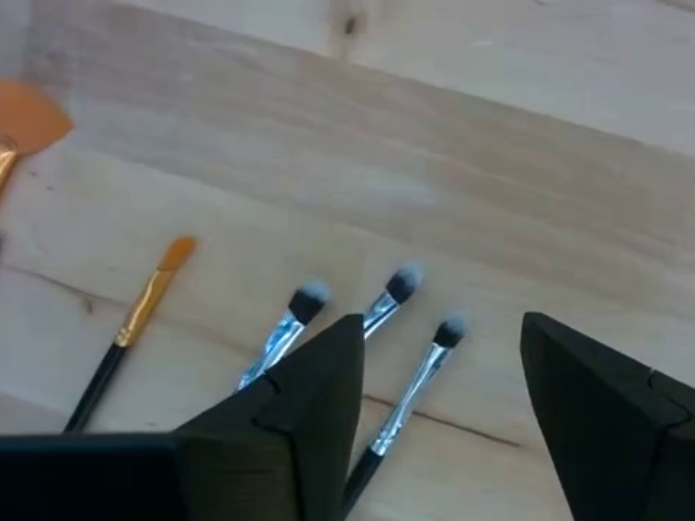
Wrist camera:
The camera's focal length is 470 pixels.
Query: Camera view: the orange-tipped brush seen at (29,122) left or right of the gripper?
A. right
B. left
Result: B
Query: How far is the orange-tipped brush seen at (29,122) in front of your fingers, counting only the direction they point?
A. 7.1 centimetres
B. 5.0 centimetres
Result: B
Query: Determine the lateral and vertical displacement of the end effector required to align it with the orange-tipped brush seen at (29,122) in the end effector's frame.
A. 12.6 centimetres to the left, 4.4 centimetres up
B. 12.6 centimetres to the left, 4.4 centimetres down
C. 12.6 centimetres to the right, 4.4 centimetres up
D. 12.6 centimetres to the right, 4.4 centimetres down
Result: A
